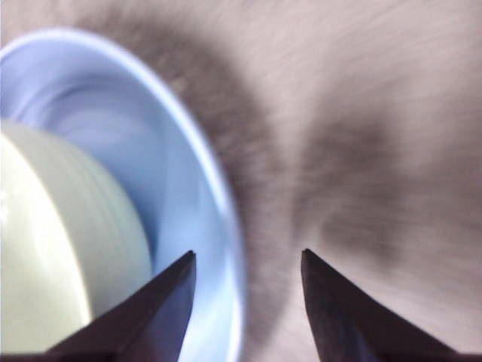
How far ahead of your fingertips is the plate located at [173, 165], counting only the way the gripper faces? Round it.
0.05 m
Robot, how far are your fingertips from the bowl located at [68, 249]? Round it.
0.06 m
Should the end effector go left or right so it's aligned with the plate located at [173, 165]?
Left
